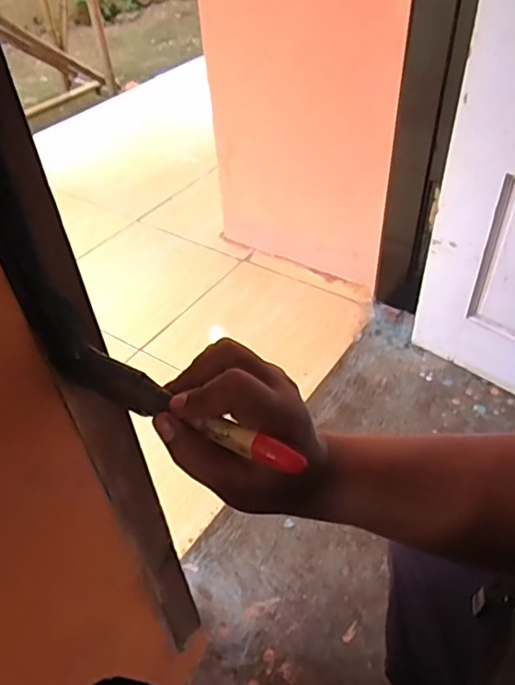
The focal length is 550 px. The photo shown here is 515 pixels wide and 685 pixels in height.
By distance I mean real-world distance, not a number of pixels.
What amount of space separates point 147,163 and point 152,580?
5.055 ft

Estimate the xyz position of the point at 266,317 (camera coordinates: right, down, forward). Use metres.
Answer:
(0.020, -0.058, 1.261)

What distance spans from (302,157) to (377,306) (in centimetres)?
36.6

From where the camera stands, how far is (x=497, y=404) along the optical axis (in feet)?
3.378

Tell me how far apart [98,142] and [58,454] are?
1636 millimetres

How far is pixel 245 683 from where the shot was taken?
2.396ft

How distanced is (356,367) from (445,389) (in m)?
0.176

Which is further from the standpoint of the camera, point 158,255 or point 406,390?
point 158,255

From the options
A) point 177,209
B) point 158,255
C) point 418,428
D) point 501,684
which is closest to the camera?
point 501,684

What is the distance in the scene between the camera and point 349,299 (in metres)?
1.292

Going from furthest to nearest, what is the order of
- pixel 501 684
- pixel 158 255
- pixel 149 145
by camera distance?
1. pixel 149 145
2. pixel 158 255
3. pixel 501 684

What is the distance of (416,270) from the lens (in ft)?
3.533

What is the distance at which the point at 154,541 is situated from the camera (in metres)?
0.519

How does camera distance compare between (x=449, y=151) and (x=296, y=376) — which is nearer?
(x=449, y=151)

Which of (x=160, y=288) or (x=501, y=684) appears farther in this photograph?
(x=160, y=288)

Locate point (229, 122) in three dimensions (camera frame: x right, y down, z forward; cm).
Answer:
(-6.4, -50.3, 125.0)

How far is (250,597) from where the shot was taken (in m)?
0.822

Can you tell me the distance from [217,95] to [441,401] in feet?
2.691

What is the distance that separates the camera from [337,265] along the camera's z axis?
1.310m

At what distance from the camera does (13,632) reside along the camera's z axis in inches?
15.06

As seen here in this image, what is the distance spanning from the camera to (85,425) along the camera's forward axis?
0.372 metres

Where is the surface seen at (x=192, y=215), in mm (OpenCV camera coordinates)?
(-184, -362, 1556)

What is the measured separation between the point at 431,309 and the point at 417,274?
0.256ft
